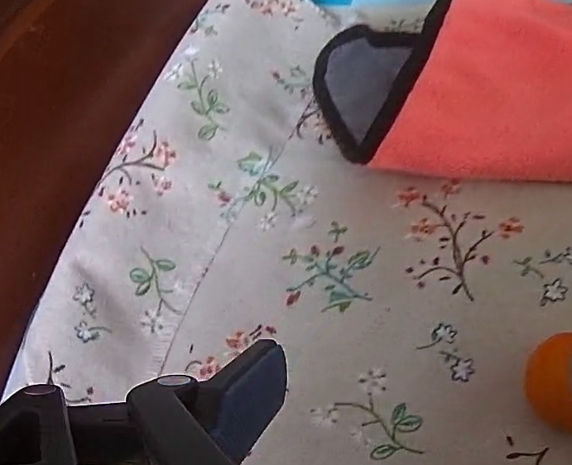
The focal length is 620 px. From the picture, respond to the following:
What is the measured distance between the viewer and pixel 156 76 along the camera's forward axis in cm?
30.7

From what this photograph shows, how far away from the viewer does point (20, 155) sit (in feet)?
0.765

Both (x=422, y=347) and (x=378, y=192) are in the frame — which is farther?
(x=378, y=192)

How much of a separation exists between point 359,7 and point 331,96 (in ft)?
0.278

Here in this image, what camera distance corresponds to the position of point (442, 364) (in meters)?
0.218

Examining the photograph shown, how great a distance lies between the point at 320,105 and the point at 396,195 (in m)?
0.077

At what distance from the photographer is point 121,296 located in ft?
0.838

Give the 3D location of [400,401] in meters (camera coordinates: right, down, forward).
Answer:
(0.039, 0.061, 0.214)

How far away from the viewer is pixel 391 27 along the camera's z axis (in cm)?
34.1

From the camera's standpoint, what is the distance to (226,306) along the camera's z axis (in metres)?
0.261

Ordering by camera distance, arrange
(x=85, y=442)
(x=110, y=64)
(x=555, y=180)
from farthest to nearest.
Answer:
(x=110, y=64)
(x=555, y=180)
(x=85, y=442)

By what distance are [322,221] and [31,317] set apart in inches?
5.33

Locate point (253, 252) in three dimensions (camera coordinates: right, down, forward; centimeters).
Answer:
(-1.4, 0.9, 27.4)

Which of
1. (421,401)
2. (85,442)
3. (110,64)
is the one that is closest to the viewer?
(85,442)

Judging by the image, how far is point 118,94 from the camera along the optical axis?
28.4cm

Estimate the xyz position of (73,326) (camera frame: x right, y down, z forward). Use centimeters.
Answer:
(-8.7, 3.7, 23.7)

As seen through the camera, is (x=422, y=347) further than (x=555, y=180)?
No

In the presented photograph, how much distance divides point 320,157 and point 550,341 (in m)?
0.147

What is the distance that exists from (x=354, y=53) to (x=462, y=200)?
107 mm

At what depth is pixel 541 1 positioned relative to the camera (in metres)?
0.301

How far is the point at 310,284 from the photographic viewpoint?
0.254 m

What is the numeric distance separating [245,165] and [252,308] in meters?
0.076
